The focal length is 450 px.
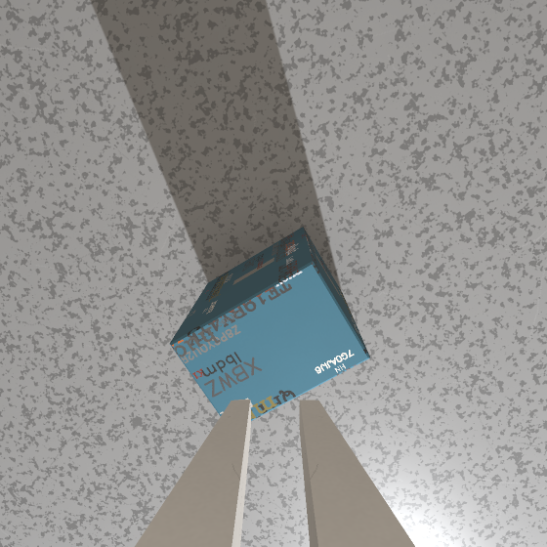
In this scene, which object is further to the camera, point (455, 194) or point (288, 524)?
point (288, 524)

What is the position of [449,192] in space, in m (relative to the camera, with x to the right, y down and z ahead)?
(0.094, -0.043, 0.242)

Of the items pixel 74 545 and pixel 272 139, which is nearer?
pixel 272 139

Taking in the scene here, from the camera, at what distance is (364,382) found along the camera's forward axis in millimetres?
270

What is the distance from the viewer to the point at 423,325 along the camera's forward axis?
0.26 metres

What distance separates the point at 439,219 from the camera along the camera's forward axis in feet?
0.81

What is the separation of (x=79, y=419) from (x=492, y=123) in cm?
29.0

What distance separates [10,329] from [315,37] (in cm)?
23.5

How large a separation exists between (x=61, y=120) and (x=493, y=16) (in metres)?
0.22

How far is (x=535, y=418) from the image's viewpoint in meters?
0.27

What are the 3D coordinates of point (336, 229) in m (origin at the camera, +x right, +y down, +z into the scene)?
(0.034, -0.024, 0.248)

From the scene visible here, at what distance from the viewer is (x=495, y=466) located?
0.922ft

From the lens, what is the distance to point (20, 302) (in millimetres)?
263

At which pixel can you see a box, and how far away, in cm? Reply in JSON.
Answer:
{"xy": [270, 329], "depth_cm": 16.8}

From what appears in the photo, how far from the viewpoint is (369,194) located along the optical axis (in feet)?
0.80

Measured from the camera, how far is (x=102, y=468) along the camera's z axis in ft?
0.95

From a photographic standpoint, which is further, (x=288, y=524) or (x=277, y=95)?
(x=288, y=524)
